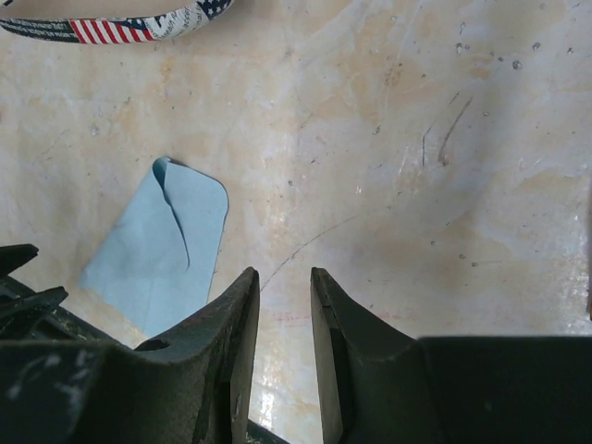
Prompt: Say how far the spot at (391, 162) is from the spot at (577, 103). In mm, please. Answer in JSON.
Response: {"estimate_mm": 66}

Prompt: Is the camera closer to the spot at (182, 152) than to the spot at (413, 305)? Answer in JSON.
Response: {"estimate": false}

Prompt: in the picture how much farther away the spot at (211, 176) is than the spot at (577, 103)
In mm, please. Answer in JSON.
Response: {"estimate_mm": 88}

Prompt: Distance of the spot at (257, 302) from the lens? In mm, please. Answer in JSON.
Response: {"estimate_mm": 140}

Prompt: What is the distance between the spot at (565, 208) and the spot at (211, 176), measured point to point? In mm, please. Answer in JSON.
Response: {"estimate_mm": 168}

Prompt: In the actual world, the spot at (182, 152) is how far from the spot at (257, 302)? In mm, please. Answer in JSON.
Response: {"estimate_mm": 119}

